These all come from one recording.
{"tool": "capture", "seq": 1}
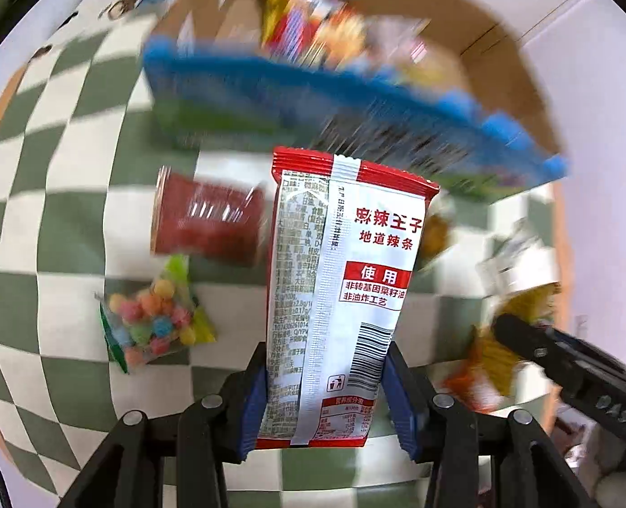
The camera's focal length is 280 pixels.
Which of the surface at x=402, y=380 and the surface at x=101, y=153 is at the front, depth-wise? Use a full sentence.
In this photo, of the surface at x=402, y=380 and the surface at x=101, y=153, the one closer to the camera is the surface at x=402, y=380.
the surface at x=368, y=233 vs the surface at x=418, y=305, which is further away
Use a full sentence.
For the surface at x=368, y=233 versus the surface at x=418, y=305, the deeper object is the surface at x=418, y=305.
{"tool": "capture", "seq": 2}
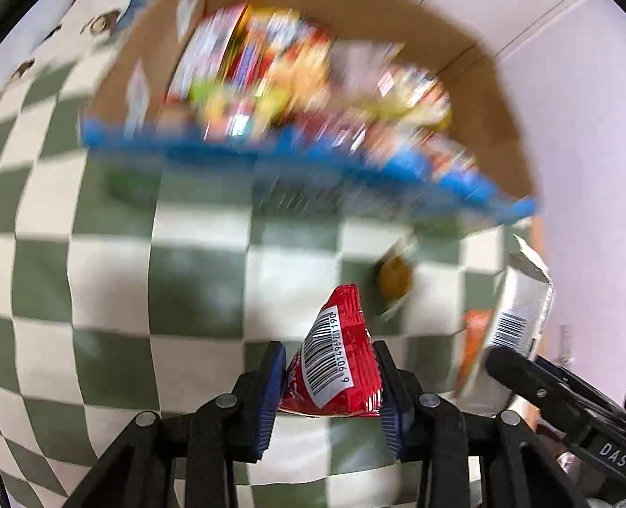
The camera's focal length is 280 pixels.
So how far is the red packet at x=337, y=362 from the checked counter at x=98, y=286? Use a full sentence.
The distance of the red packet at x=337, y=362 from the checked counter at x=98, y=286 is about 20.6 cm.
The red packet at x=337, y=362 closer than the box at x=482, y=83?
Yes.
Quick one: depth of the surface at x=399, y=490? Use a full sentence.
From where the picture was taken, the surface at x=399, y=490 is about 23.1 cm away.
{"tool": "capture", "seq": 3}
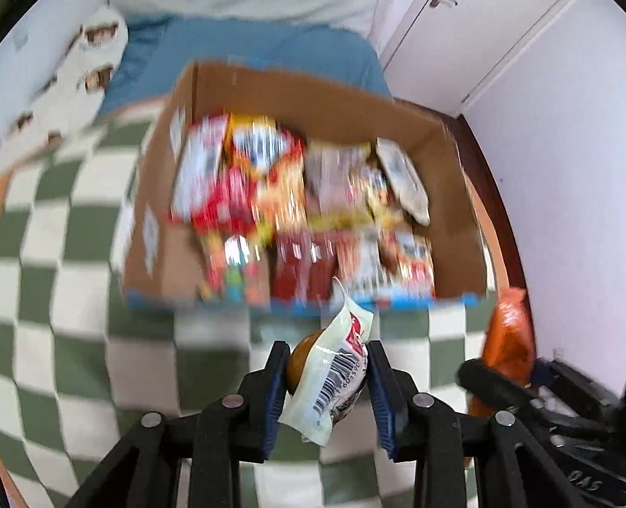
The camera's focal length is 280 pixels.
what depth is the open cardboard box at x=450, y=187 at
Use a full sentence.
The depth of the open cardboard box at x=450, y=187 is 31.2 cm.
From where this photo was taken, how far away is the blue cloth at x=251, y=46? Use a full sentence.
The camera is separated from the blue cloth at x=251, y=46 by 95.0 cm.
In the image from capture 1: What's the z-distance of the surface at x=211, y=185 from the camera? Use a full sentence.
The surface at x=211, y=185 lies at roughly 22.6 cm from the camera.
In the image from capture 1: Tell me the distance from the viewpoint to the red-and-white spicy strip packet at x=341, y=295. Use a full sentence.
The camera is separated from the red-and-white spicy strip packet at x=341, y=295 by 9.3 cm.
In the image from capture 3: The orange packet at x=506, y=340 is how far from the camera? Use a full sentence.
The distance from the camera to the orange packet at x=506, y=340 comes out to 16.6 cm.
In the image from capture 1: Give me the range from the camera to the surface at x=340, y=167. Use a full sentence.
The surface at x=340, y=167 appears at a camera distance of 8.3 cm.
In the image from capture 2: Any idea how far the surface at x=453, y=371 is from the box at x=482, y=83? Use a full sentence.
A string stretched from the surface at x=453, y=371 to the box at x=482, y=83 would measure 33.7 cm.
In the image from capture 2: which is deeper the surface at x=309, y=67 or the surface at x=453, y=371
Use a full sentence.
For the surface at x=309, y=67 versus the surface at x=453, y=371, the deeper object is the surface at x=453, y=371.
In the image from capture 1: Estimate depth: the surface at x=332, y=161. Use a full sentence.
The surface at x=332, y=161 has a depth from the camera of 8.3 cm.
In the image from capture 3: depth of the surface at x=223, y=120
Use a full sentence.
The distance between the lens and the surface at x=223, y=120 is 30.1 cm.
